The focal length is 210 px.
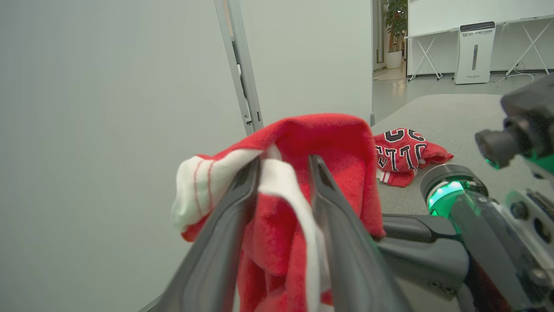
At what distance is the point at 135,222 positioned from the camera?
52.6 centimetres

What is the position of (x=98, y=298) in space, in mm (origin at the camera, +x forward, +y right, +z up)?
(488, -436, -361)

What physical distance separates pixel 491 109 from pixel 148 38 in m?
1.079

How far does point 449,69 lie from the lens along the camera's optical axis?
9.532ft

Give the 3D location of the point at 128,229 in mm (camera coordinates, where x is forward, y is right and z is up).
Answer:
(518, -369, -198)

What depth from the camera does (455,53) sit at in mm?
2770

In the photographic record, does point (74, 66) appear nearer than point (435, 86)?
Yes

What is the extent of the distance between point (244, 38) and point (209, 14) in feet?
0.400

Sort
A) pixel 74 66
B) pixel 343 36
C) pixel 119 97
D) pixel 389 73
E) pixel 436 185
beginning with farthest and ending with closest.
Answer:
pixel 389 73 → pixel 343 36 → pixel 119 97 → pixel 74 66 → pixel 436 185

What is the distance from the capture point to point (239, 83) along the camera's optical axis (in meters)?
0.680

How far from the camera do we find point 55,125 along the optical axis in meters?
0.397

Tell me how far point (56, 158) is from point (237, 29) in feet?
1.789

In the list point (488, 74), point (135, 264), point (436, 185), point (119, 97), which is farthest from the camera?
point (488, 74)

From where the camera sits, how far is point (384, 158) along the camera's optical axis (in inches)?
18.10

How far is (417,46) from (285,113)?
3438 mm

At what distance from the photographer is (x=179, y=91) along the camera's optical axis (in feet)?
1.817

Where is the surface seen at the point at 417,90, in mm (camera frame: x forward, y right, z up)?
(2713, 1802, 769)

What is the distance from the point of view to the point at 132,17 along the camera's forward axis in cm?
45.4

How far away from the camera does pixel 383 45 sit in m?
4.257

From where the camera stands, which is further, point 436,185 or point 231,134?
point 231,134

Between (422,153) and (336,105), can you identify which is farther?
(336,105)

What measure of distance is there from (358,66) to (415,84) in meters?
2.516

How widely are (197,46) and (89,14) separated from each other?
231 mm
